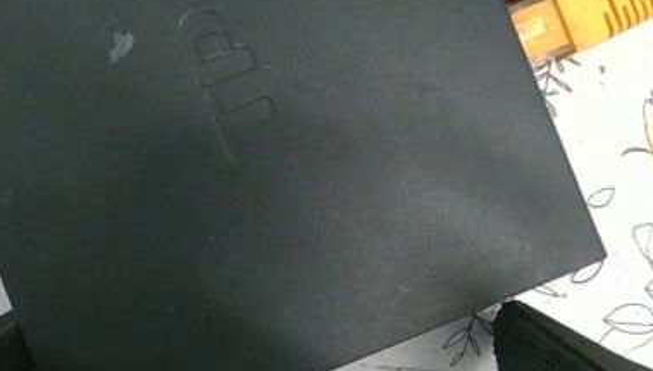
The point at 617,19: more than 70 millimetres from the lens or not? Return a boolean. True
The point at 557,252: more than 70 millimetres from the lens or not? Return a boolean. True
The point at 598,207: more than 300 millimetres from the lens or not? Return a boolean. False
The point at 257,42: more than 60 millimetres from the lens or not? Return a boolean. True
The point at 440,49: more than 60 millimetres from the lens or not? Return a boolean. True
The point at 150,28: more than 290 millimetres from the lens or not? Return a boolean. False
